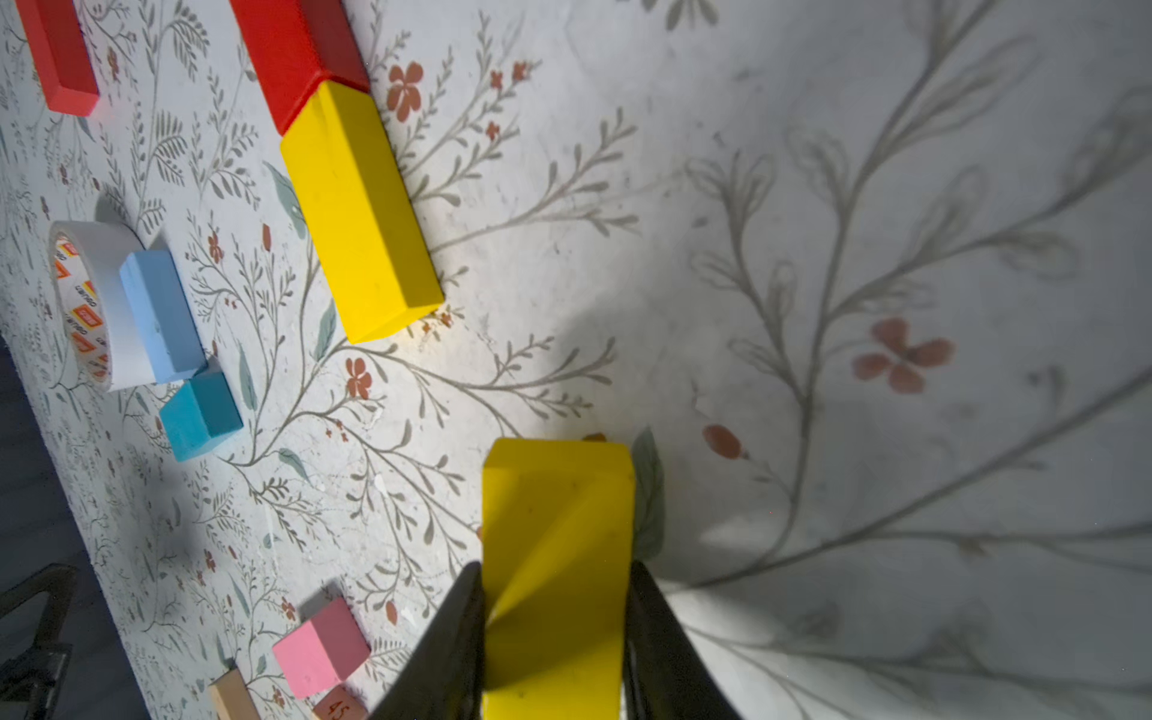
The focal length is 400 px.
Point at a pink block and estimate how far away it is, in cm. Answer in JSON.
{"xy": [321, 651], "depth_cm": 17.5}
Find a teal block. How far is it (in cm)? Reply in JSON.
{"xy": [198, 416], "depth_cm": 19.7}
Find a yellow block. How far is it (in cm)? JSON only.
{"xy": [338, 151], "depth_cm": 10.8}
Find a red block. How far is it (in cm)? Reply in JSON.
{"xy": [297, 33], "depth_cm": 10.6}
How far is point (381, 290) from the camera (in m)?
0.110
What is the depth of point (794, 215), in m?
0.072
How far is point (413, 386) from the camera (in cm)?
13.4
